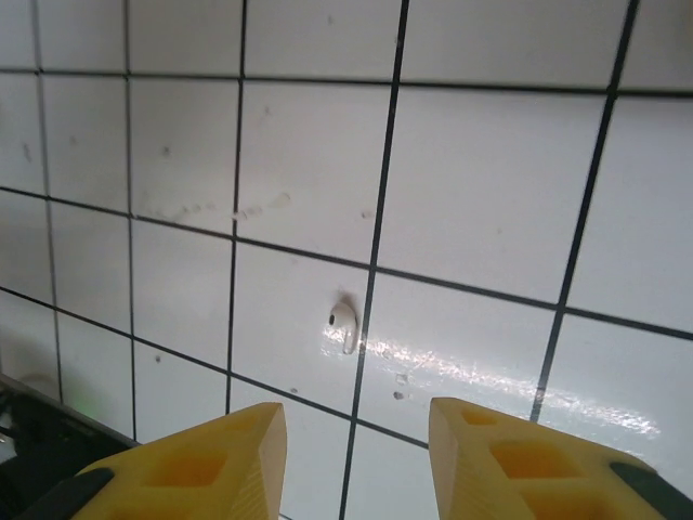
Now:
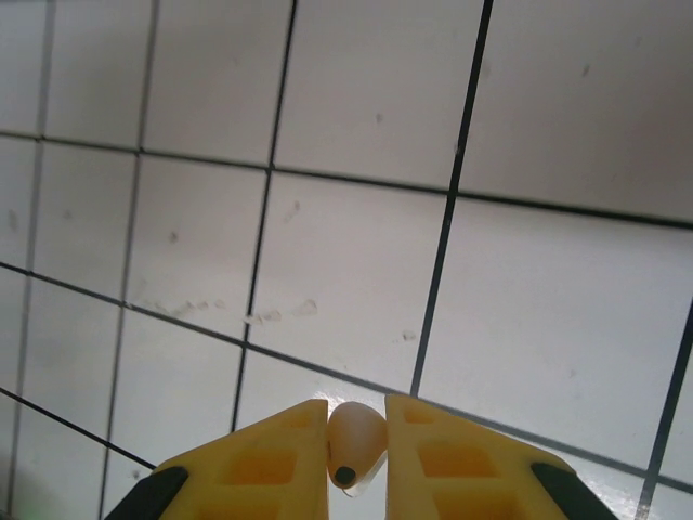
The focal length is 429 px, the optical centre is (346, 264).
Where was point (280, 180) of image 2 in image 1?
[251, 88]
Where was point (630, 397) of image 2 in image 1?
[545, 245]
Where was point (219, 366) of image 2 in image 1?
[215, 260]
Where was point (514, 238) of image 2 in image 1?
[448, 119]
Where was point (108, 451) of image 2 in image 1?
[133, 343]
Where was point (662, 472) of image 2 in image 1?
[568, 305]
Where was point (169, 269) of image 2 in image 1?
[165, 179]
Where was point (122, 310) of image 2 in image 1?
[130, 221]
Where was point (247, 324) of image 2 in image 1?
[234, 220]
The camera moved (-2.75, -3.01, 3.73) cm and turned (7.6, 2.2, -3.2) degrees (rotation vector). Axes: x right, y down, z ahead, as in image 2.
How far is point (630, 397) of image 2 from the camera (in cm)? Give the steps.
Match in image 1: (545, 245)
Lens distortion: small
Without the rotation = (545, 245) rotated by (-7.6, -2.2, 3.2) degrees = (525, 312)
Disparity in x = 525 - 630 = -105 px
Pixels from centre = 525 - 346 = 179 px
Depth = (focal length * move right - pixels from centre * move ahead) / disparity = (429 * (-2.75) - 179 * 3.73) / (-105) = (-1179.75 - 667.67) / (-105) = -1847.42 / (-105) = 17.6 cm
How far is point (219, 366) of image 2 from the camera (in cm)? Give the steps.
Match in image 1: (215, 260)
Lens distortion: small
Without the rotation = (215, 260) rotated by (-7.6, -2.2, 3.2) degrees = (195, 310)
Disparity in y = 310 - 366 = -56 px
Pixels from centre = 310 - 264 = 46 px
Depth = (focal length * move down - pixels from centre * move ahead) / disparity = (429 * (-3.01) - 46 * 3.73) / (-56) = (-1291.29 - 171.58) / (-56) = -1462.87 / (-56) = 26.1 cm
